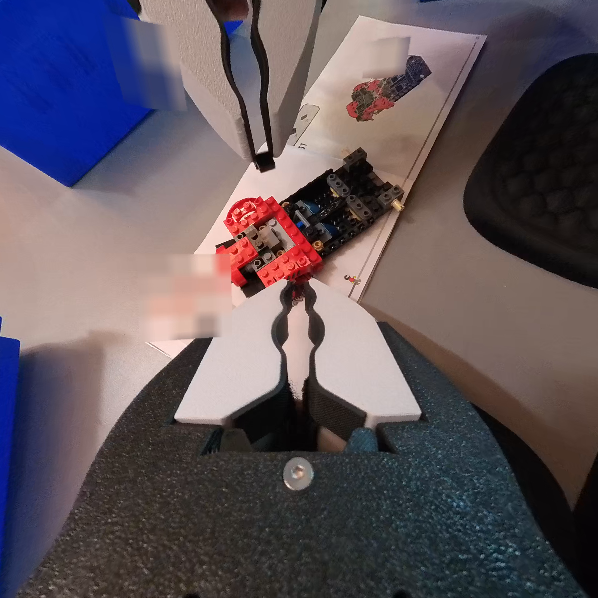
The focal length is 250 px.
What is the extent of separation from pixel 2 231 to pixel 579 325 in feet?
1.492

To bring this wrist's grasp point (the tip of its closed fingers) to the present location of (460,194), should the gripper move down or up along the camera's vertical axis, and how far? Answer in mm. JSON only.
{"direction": "up", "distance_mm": 68}

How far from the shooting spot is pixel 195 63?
0.092 metres

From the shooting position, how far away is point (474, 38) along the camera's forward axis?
0.232 meters

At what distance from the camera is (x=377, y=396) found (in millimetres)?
69

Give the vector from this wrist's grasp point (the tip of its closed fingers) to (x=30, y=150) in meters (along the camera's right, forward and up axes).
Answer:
(-0.217, 0.058, 0.111)

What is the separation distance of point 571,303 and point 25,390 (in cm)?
36.3

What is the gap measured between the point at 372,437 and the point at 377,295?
12.0cm

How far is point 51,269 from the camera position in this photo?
0.692 ft

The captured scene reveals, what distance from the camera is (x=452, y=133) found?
0.203m

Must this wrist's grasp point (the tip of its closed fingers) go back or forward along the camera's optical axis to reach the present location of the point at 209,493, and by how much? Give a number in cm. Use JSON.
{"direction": "back", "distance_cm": 9.7}

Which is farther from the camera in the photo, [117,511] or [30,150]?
[30,150]

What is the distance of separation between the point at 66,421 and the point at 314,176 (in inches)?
9.84

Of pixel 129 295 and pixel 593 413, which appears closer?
pixel 593 413

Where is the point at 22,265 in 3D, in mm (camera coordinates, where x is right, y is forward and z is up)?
(-238, 216, 29)

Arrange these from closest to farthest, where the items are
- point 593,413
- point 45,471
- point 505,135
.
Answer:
point 593,413
point 45,471
point 505,135

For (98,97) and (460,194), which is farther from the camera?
(98,97)

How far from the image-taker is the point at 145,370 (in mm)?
171

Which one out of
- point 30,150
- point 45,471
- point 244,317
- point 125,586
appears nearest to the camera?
point 125,586

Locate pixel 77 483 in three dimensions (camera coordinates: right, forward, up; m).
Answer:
(-0.135, 0.153, -0.112)

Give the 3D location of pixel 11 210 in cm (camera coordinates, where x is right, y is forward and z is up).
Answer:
(-27.6, 24.1, 8.5)

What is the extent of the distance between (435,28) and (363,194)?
222mm

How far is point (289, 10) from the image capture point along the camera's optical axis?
0.299 ft

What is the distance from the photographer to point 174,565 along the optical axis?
0.039 m

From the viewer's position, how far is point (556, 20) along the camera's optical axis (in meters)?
0.228

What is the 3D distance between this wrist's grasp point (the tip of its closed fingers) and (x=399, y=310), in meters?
0.070
